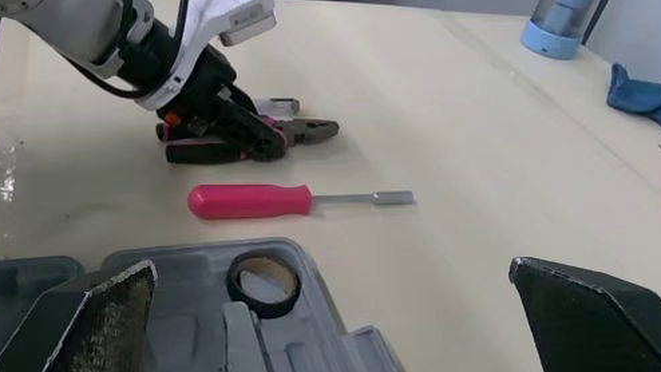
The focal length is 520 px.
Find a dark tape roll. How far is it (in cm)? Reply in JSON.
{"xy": [264, 264], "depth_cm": 32.4}
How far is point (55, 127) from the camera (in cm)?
41.5
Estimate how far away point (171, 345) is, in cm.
27.6
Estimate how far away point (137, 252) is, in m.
0.311
